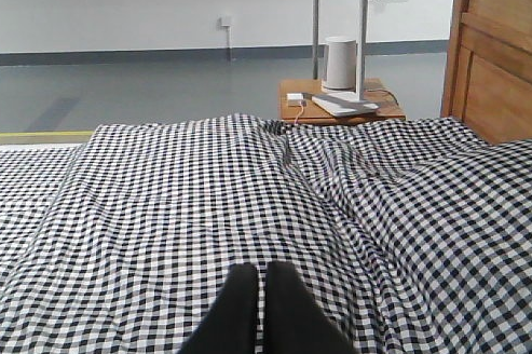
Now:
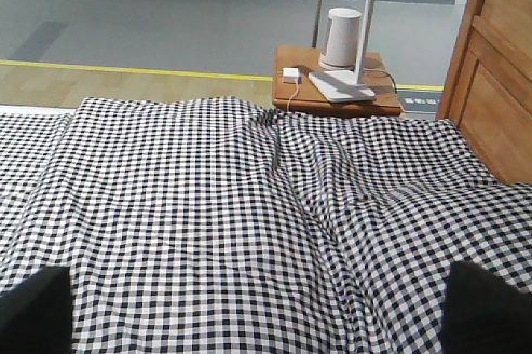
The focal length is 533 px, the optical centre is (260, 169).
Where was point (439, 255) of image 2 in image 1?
[455, 198]
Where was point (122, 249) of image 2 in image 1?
[142, 230]
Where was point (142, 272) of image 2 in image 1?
[163, 243]
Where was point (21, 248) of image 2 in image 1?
[42, 237]
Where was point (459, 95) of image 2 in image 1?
[459, 93]
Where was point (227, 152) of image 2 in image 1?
[238, 150]
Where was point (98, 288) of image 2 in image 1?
[120, 258]
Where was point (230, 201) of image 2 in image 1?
[244, 185]
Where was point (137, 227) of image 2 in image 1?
[155, 212]
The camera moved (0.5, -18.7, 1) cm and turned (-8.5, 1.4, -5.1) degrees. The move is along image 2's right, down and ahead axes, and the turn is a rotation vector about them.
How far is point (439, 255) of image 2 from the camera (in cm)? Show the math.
Match in image 1: (455, 198)
Lens distortion: small
Without the rotation = (455, 198) rotated by (8.5, -1.4, 5.1) degrees = (441, 136)
Parallax in y = 136 - 255 = -119 px
Pixels from centre = 136 - 169 = -33 px
Depth = (focal length × move down - pixels from centre × move ahead) / parallax = (533 × (-18.7) - (-33) × 1) / (-119) = (-9967.1 - (-33)) / (-119) = -9934.1 / (-119) = 83.5 cm
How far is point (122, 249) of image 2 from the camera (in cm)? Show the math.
Match in image 1: (142, 230)
Lens distortion: small
Without the rotation = (142, 230) rotated by (8.5, -1.4, 5.1) degrees = (127, 140)
Parallax in y = 140 - 249 = -109 px
Pixels from centre = 140 - 169 = -29 px
Depth = (focal length × move down - pixels from centre × move ahead) / parallax = (533 × (-18.7) - (-29) × 1) / (-109) = (-9967.1 - (-29)) / (-109) = -9938.1 / (-109) = 91.2 cm
